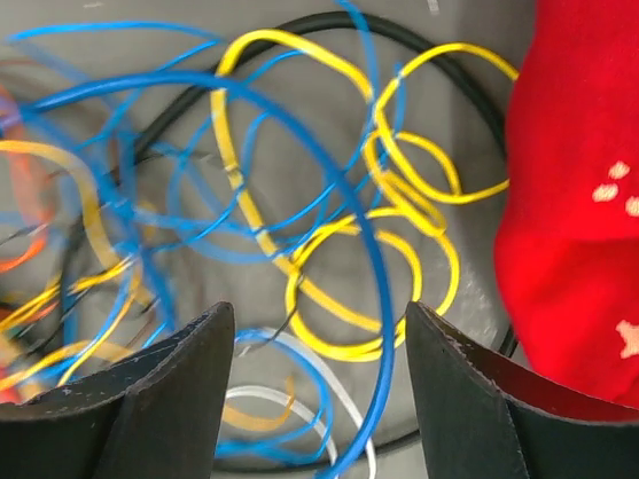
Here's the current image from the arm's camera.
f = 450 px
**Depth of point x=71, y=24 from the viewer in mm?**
about 209 millimeters

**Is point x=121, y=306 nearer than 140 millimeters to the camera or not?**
no

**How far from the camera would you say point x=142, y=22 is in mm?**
about 206 millimeters

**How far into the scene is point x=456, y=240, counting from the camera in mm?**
about 212 millimeters

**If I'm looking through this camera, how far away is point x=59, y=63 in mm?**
about 213 millimeters

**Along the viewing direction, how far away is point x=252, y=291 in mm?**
about 224 millimeters

